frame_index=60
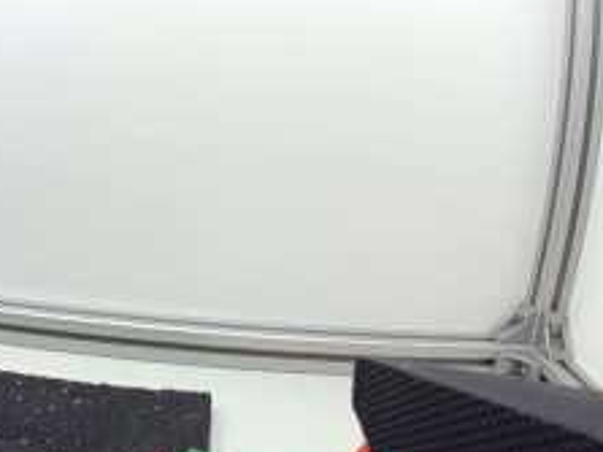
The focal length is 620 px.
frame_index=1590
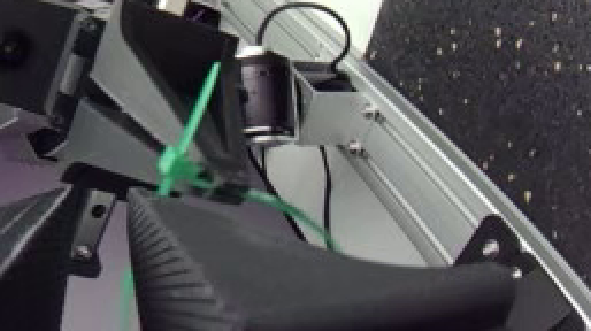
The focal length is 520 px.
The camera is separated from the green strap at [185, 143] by 129 millimeters.
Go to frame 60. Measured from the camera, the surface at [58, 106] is 578 millimeters away.
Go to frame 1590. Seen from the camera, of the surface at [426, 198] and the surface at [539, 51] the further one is the surface at [426, 198].
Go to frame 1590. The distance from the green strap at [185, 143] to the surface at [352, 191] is 448 millimeters.
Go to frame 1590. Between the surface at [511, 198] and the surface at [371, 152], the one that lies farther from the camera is the surface at [371, 152].
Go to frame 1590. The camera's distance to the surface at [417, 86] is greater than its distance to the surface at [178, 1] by 276 millimeters.
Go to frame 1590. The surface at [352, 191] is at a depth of 566 millimeters.
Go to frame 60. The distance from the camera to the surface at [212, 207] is 625 millimeters.
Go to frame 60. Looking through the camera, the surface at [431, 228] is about 661 millimeters away.
